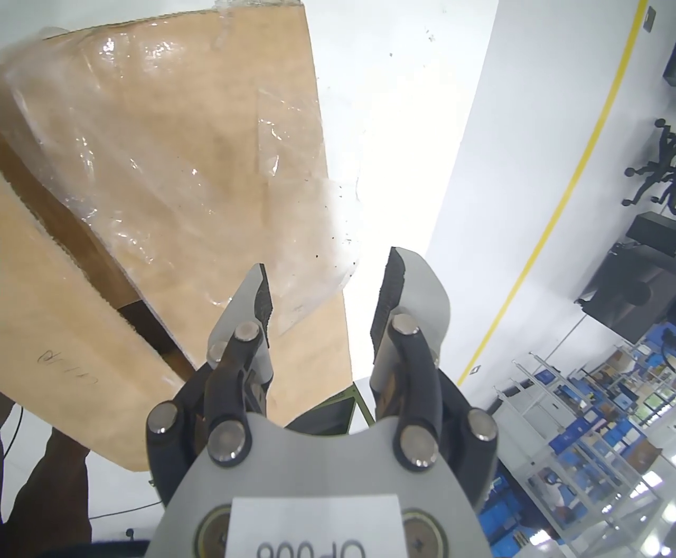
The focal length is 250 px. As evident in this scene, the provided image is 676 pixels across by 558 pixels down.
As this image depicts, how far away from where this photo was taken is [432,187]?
37.1 centimetres

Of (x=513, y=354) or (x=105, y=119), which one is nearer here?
(x=105, y=119)

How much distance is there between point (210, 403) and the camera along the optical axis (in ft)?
0.215

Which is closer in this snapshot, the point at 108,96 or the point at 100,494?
the point at 108,96

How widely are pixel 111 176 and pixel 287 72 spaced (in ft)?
0.286

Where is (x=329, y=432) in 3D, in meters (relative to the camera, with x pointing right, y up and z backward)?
(0.015, -0.717, -1.113)

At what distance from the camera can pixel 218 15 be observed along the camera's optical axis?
8.7 cm

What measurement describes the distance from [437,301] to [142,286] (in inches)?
5.74

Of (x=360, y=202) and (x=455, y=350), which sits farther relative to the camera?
(x=455, y=350)

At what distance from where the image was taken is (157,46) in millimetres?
85

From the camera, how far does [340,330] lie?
22.0 centimetres

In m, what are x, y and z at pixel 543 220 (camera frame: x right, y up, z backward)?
(1.432, 0.337, -1.565)

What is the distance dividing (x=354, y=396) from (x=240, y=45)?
3.370ft

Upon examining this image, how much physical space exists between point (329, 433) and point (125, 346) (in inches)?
46.52

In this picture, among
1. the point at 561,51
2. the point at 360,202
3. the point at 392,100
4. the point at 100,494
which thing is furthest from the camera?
the point at 100,494

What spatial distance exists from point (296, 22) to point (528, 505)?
197.45 inches

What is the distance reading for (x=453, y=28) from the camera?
0.262 meters

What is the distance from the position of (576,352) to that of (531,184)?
416.5 cm

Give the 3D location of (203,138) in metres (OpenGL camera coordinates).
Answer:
(-0.054, 0.059, -0.109)

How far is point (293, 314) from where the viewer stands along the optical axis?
188 millimetres

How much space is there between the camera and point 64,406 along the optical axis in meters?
0.160

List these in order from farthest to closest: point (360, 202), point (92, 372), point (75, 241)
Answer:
point (360, 202) → point (92, 372) → point (75, 241)

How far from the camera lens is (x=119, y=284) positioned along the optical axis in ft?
0.428
